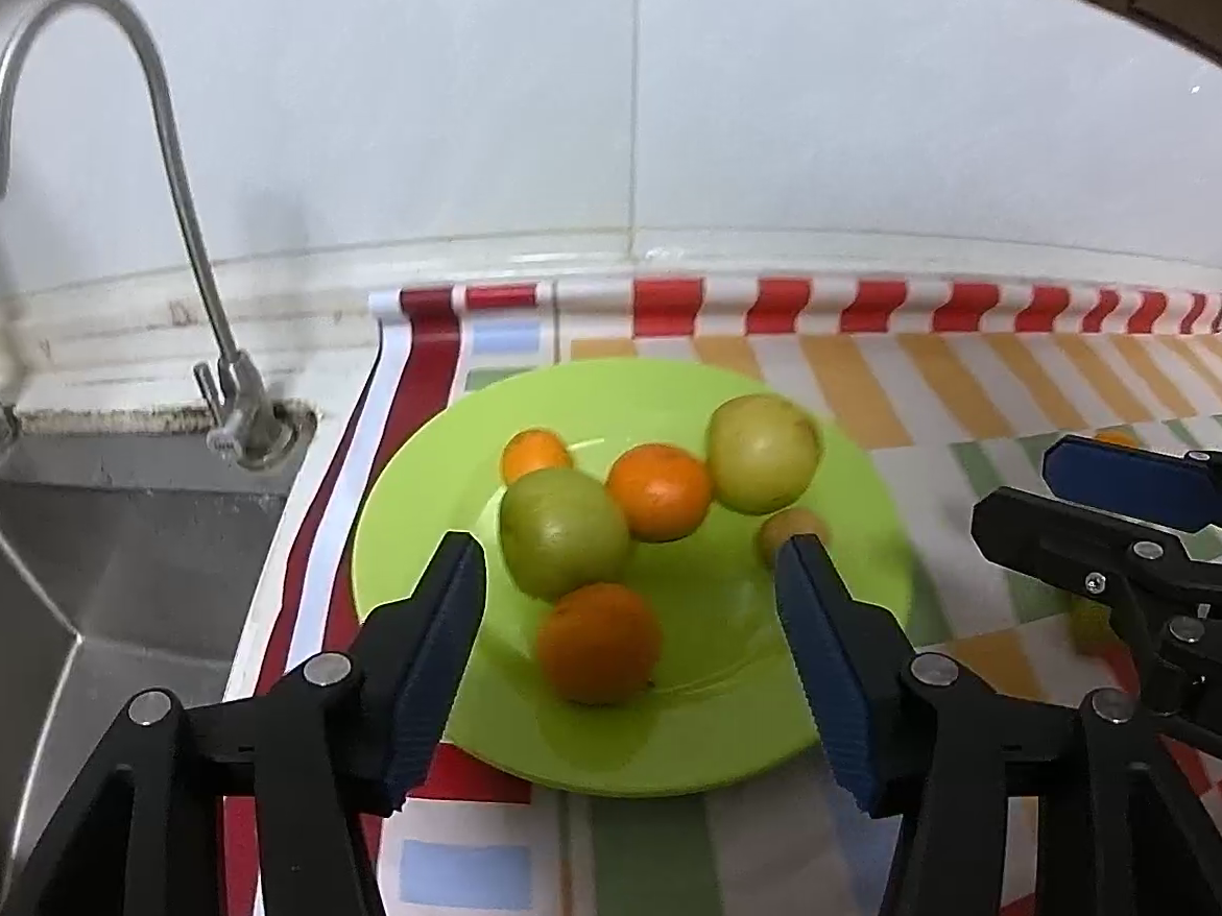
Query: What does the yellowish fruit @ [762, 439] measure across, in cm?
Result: 5
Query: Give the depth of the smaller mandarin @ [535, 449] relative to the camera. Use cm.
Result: 26
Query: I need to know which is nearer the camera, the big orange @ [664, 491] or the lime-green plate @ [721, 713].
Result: lime-green plate
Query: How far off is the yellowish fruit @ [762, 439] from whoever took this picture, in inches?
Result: 10
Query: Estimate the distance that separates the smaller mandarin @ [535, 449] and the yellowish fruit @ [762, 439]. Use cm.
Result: 9
